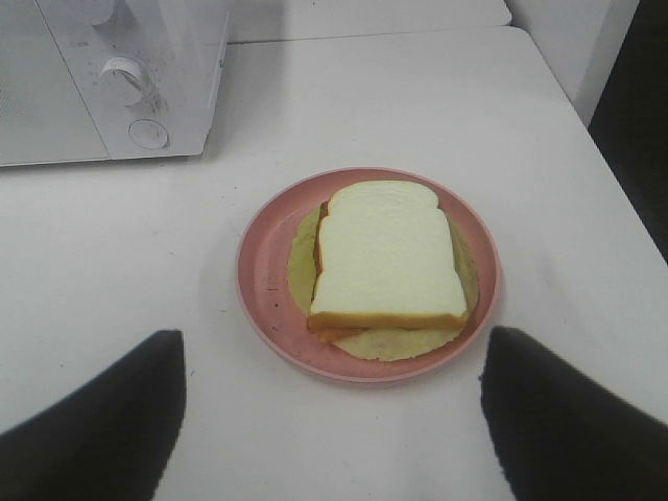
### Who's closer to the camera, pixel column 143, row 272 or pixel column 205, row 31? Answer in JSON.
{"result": "pixel column 143, row 272"}

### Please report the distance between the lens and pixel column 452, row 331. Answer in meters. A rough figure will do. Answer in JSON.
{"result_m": 0.37}

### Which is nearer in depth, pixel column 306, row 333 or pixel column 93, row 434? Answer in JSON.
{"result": "pixel column 93, row 434"}

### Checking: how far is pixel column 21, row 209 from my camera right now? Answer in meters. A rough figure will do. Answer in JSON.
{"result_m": 0.51}

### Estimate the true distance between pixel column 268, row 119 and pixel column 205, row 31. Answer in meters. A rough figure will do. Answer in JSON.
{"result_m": 0.11}

